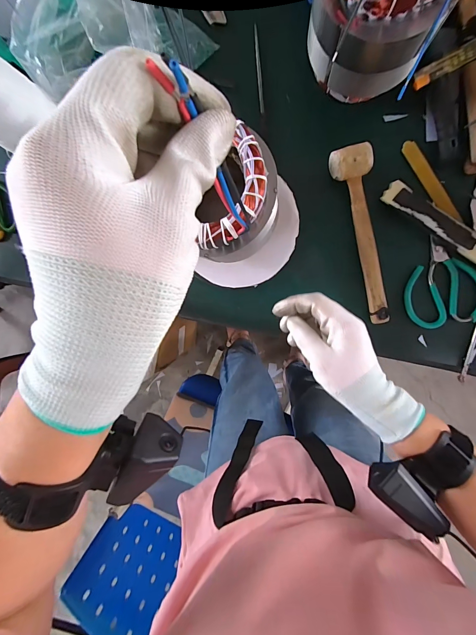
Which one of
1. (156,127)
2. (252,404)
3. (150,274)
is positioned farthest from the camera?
(252,404)

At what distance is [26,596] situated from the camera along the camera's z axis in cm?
19.0

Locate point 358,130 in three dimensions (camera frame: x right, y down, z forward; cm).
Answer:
(18.6, -28.8, 45.8)

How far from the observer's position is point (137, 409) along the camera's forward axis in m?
1.438

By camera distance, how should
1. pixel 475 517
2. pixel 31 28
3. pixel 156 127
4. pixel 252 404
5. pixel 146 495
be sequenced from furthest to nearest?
pixel 146 495, pixel 252 404, pixel 31 28, pixel 475 517, pixel 156 127

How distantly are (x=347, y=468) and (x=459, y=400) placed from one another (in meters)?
1.105

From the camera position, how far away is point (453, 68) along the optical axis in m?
0.408

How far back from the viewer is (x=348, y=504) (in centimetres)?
33.6

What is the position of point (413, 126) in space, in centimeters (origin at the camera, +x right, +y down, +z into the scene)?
(26.5, -28.8, 44.9)

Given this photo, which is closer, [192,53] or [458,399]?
[192,53]

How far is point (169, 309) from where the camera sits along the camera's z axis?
0.128m

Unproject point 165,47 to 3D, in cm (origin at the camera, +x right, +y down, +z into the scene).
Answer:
(-10.7, -39.8, 43.9)

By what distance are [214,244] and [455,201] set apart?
0.378 metres

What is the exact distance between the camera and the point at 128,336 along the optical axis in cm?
12.1

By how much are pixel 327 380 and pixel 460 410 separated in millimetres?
1294

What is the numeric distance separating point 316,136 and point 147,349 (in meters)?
0.475

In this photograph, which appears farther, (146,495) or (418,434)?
(146,495)

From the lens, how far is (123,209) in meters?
0.108

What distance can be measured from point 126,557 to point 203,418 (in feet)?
1.301

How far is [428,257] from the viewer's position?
46.0 centimetres

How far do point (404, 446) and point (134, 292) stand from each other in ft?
0.944

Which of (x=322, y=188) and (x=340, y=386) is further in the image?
(x=322, y=188)

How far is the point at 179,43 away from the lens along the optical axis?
0.446m
